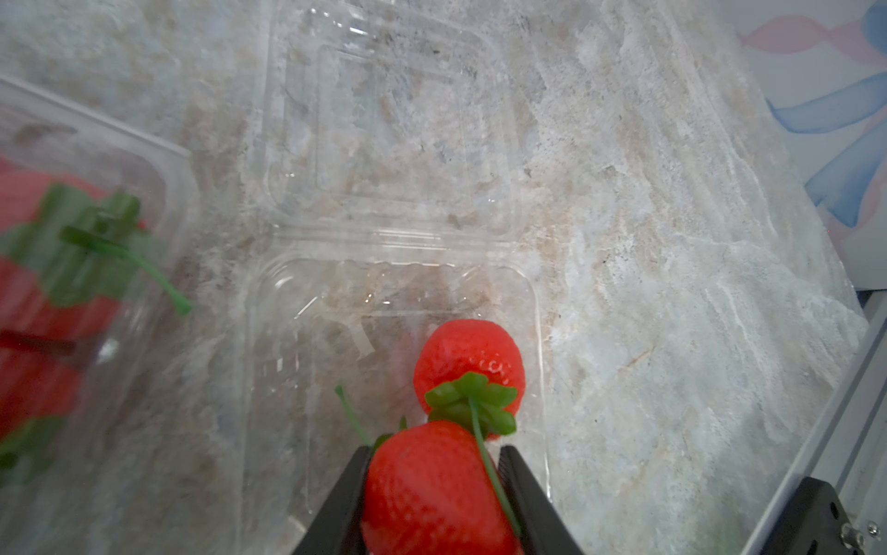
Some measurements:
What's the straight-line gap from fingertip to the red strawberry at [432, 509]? Roughly 2.7 centimetres
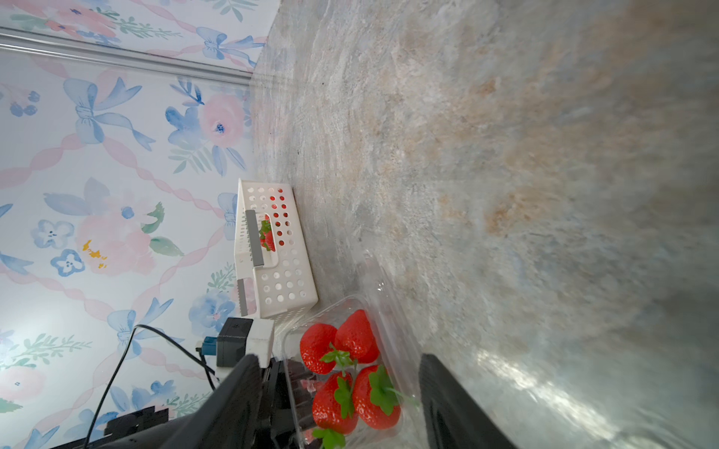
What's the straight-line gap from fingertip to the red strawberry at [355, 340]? Roughly 13.1 centimetres
